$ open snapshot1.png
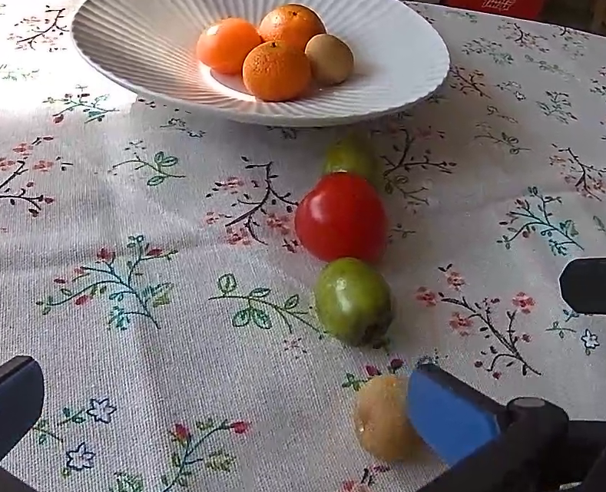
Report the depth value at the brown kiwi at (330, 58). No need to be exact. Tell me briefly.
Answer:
Looks like 30 centimetres.
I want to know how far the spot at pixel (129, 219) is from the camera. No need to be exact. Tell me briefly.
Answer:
23 centimetres from the camera.
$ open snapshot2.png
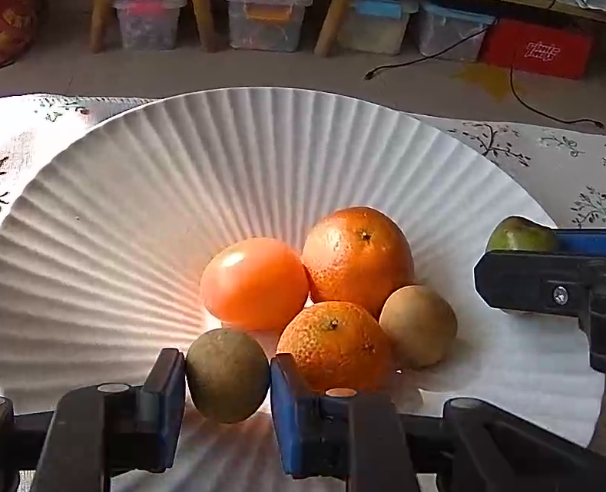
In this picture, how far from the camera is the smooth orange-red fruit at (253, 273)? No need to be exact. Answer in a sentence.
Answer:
That's 19 centimetres.
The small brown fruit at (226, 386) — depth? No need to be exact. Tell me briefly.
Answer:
Approximately 14 centimetres.
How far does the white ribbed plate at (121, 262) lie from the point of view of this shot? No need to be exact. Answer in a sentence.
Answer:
It's about 19 centimetres away.
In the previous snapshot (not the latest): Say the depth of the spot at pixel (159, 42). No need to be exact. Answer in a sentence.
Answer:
I'd estimate 31 centimetres.
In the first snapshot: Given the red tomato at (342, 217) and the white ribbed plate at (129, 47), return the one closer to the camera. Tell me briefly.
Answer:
The red tomato, I think.
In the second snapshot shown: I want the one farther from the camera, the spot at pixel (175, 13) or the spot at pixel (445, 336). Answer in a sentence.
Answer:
That would be the spot at pixel (175, 13).
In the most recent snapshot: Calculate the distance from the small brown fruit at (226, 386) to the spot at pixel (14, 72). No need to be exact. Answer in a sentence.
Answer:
I'd say 103 centimetres.
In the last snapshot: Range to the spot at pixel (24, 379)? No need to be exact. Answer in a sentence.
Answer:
I'd say 14 centimetres.
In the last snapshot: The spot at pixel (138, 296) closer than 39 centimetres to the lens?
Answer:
Yep.
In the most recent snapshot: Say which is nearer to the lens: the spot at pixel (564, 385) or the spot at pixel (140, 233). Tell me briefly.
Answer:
Looks like the spot at pixel (564, 385).
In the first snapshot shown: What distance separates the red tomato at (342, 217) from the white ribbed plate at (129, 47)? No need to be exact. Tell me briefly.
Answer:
About 16 centimetres, straight-line.
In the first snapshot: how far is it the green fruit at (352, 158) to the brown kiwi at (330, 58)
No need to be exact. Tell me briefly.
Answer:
Around 8 centimetres.
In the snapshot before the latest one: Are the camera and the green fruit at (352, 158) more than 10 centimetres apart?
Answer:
Yep.
